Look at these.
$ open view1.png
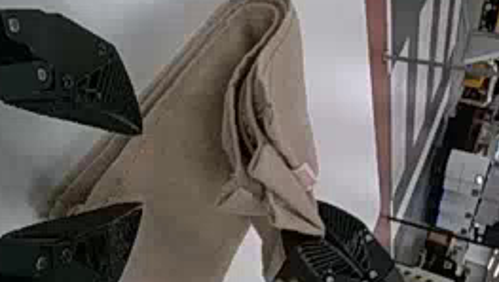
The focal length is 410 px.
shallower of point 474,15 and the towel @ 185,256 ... the towel @ 185,256
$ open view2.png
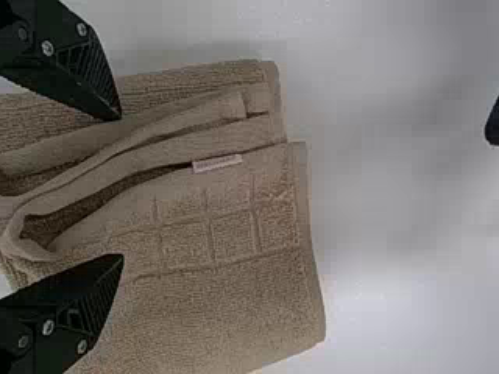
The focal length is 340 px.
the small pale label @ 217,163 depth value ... 0.20 metres
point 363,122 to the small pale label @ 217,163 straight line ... 0.12 metres
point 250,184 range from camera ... 0.21 metres
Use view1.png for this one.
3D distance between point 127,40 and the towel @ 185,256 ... 0.16 metres
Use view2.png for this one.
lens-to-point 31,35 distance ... 0.12 metres
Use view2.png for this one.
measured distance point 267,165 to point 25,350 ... 0.15 metres
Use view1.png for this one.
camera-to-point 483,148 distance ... 8.10 metres
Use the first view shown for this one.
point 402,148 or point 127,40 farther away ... point 402,148
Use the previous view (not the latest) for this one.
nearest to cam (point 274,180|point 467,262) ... point 274,180
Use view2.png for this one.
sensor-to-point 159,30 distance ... 0.20 metres
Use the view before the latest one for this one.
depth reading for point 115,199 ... 0.24 metres
